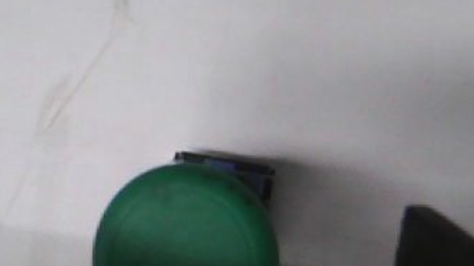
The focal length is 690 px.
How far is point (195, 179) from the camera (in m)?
0.144
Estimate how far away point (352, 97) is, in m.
0.215
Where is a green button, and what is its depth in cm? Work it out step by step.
Position in the image: (185, 249)
Opposite edges: (94, 259), (278, 259)
Size in the image = 278 − 94 = 184 px
Real size ≈ 3.8 cm
Depth = focal length × real size / size in the image = 690 × 3.8 / 184 = 14.2 cm
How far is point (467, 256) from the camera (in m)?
0.094
